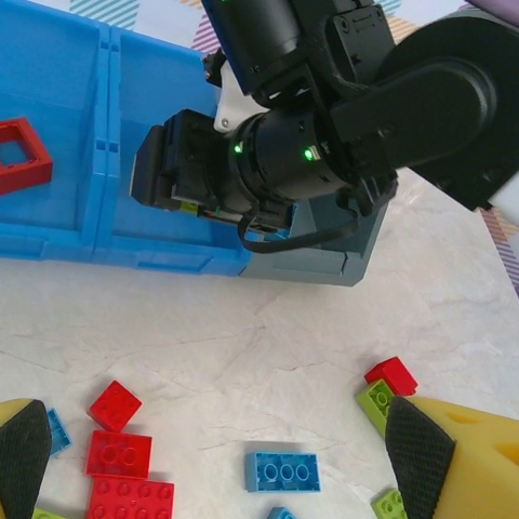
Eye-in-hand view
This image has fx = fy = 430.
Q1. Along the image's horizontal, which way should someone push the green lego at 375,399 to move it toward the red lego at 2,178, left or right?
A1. Left.

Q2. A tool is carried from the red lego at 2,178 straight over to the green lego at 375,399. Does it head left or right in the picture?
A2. Right.

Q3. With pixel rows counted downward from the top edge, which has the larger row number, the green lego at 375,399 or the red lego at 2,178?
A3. The green lego.

